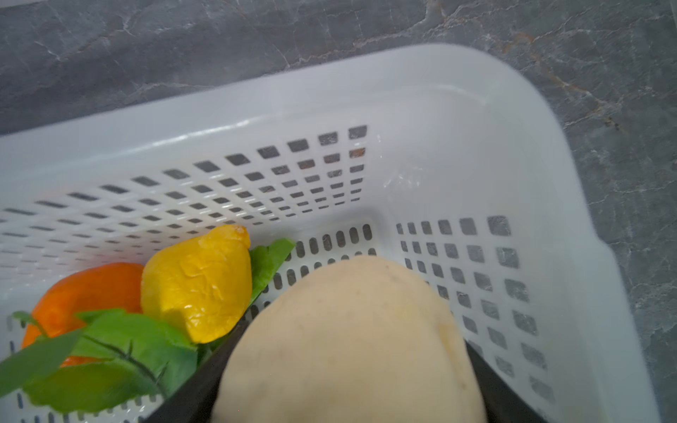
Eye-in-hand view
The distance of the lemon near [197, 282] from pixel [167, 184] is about 50 mm.
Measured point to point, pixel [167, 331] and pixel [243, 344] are 57 mm apart.
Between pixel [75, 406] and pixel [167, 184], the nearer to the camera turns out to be pixel [167, 184].
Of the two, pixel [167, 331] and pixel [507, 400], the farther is pixel [167, 331].
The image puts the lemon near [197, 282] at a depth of 109 mm.
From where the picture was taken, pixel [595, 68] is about 179 mm away.
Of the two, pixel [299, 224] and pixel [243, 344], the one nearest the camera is pixel [243, 344].
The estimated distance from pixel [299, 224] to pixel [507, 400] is 126 mm.
